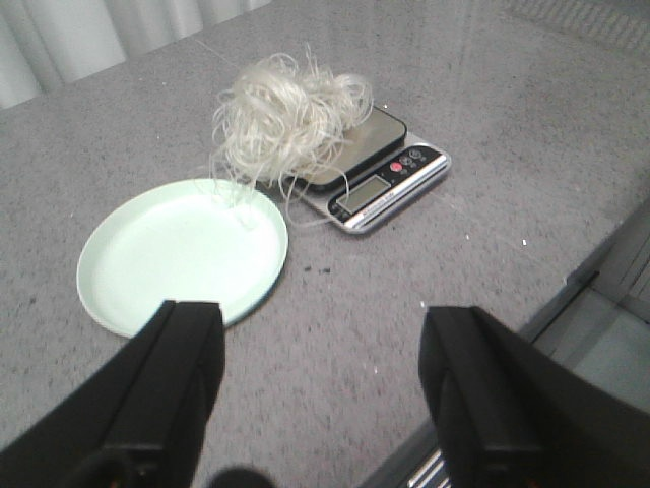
<question>how far away is the spot at pixel (x=14, y=448) from the spot at pixel (x=351, y=164)
(a) 0.44 m (b) 0.87 m (c) 0.22 m</question>
<answer>a</answer>
<question>Kindly provide the distance between the spot at pixel (x=137, y=100) and the spot at pixel (x=555, y=164).
(a) 0.51 m (b) 0.27 m (c) 0.14 m (d) 0.08 m</question>
<answer>a</answer>
<question>Which one is farther, camera-wise: the spot at pixel (x=555, y=164) or the spot at pixel (x=14, y=448)?
(a) the spot at pixel (x=14, y=448) (b) the spot at pixel (x=555, y=164)</question>
<answer>b</answer>
<question>What's the z-distance of the spot at pixel (x=377, y=354) from the camera?
(a) 0.39 m (b) 0.55 m</question>
<answer>a</answer>
<question>Find the depth of the spot at pixel (x=107, y=348).
(a) 0.20 m (b) 0.05 m (c) 0.40 m (d) 0.10 m</question>
<answer>c</answer>
<question>What's the distance to the spot at pixel (x=137, y=100) from the camera position?
(a) 0.65 m (b) 1.04 m</question>
<answer>a</answer>
